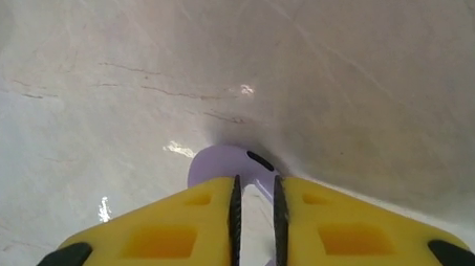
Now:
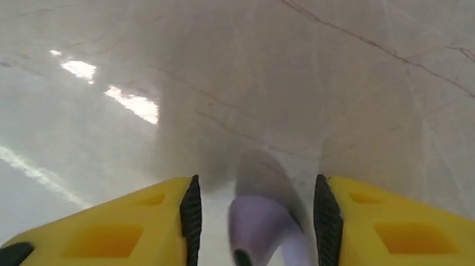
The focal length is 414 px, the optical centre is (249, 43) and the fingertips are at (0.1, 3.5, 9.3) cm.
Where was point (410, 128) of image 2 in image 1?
[289, 37]
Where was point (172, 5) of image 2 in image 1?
[86, 13]
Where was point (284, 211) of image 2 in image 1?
[245, 154]
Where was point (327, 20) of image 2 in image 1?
out of view
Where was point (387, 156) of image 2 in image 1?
[288, 72]
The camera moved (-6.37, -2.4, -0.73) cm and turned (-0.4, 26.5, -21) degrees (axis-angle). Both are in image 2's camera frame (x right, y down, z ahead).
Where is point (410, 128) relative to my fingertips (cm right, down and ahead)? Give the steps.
In image 1: (289, 37)
Lens distortion: small
Corrected for the turn = (289, 37) rotated by (0.4, -26.5, 21) degrees = (95, 12)
Shift in x = 95 - 410 = -315 px
Pixels from centre = 95 - 249 = -154 px
Depth = (focal length × move right - pixels from centre × move ahead) / shift = (414 × (-6.37) - (-154) × (-0.73)) / (-315) = (-2637.18 - 112.42) / (-315) = -2749.6 / (-315) = 8.7 cm
Right of the camera = (x - centre x) × depth / focal length = (410 - 249) × 8.7 / 414 = 3.4 cm
Down from the camera = (y - centre y) × depth / focal length = (128 - 43) × 8.7 / 414 = 1.8 cm
From the fingertips = (right, down, depth) - fingertips = (3.4, 1.8, 8.7) - (0.1, 3.5, 9.3) = (3.3, -1.7, -0.6) cm
Is that point where the fingertips would close? maybe
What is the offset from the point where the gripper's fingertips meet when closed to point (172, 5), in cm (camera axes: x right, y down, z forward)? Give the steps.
In image 1: (86, 13)
Lens distortion: small
Corrected for the turn = (86, 13) rotated by (0.4, -26.5, 21) degrees = (-169, -123)
Shift in x = -169 - 172 = -341 px
Pixels from centre = -169 - 249 = -418 px
Depth = (focal length × move right - pixels from centre × move ahead) / shift = (414 × (-6.37) - (-418) × (-0.73)) / (-341) = (-2637.18 - 305.14) / (-341) = -2942.32 / (-341) = 8.6 cm
Right of the camera = (x - centre x) × depth / focal length = (172 - 249) × 8.6 / 414 = -1.6 cm
Down from the camera = (y - centre y) × depth / focal length = (5 - 43) × 8.6 / 414 = -0.8 cm
From the fingertips = (right, down, depth) - fingertips = (-1.6, -0.8, 8.6) - (0.1, 3.5, 9.3) = (-1.7, -4.3, -0.7) cm
Is that point where the fingertips would close? no
